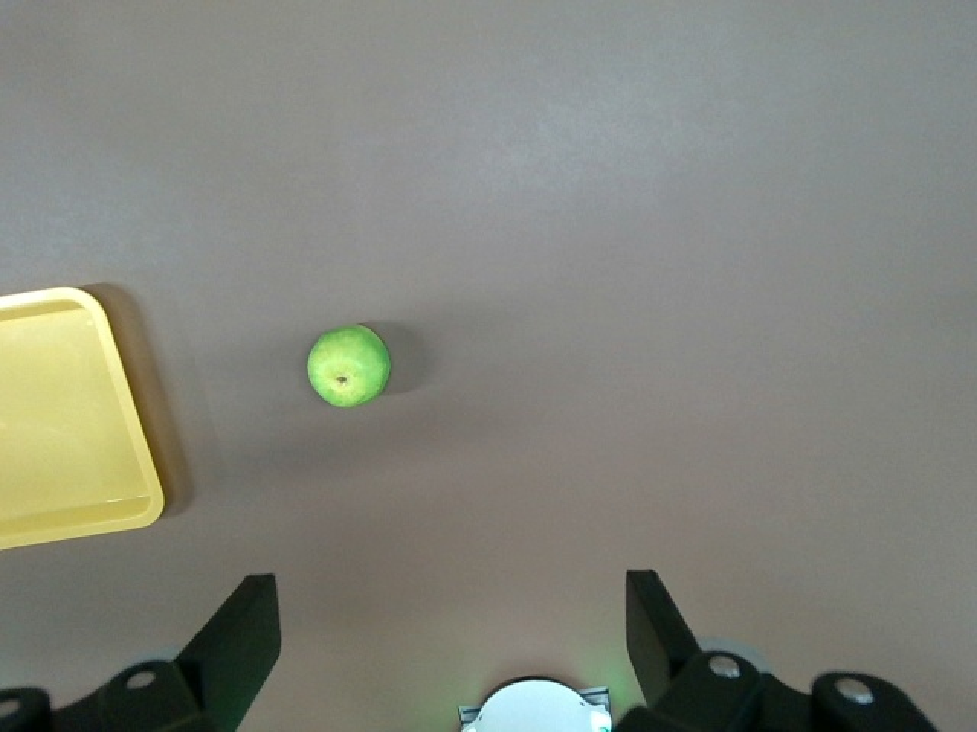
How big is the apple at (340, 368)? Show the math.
Actual span ~ 7.7 cm
Edge pixels: (309, 379), (388, 353)
Span in pixels = sqrt((388 - 309)**2 + (379 - 353)**2) = 83 px
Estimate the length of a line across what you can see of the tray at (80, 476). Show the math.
Actual span ~ 26.5 cm
Edge pixels: (46, 290), (83, 535)
Span in pixels = sqrt((83 - 46)**2 + (535 - 290)**2) = 248 px
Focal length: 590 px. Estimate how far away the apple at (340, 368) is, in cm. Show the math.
Depth = focal length * actual span / span in pixels = 590 * 7.7 / 83 = 54.7 cm
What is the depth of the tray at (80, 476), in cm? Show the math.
Depth = focal length * actual span / span in pixels = 590 * 26.5 / 248 = 63.0 cm
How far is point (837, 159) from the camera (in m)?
0.570
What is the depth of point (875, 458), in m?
0.648
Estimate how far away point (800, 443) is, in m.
0.643
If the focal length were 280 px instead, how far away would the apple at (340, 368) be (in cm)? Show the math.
Depth = focal length * actual span / span in pixels = 280 * 7.7 / 83 = 26.0 cm
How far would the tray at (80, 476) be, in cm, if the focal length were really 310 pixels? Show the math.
Depth = focal length * actual span / span in pixels = 310 * 26.5 / 248 = 33.1 cm
